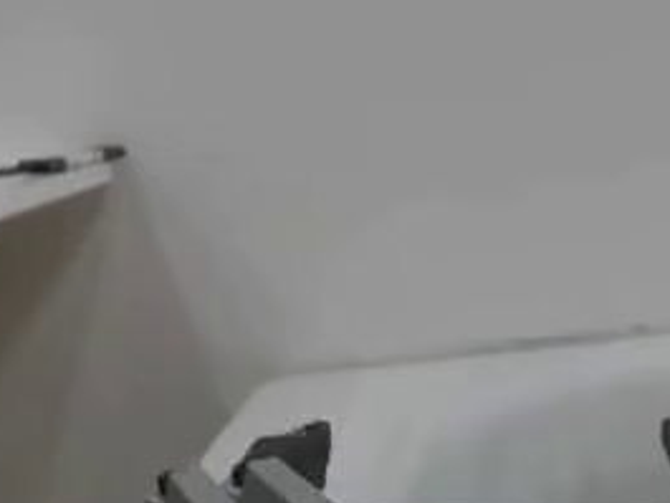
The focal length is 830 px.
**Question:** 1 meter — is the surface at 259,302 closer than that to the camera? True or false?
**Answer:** true

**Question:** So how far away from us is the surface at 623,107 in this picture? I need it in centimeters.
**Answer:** 61.9

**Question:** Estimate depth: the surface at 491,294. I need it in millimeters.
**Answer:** 685

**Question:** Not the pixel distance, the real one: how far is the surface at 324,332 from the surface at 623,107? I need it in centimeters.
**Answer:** 31.3

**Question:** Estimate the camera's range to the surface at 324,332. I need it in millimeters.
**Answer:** 728

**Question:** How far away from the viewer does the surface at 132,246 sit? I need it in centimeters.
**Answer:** 74.5

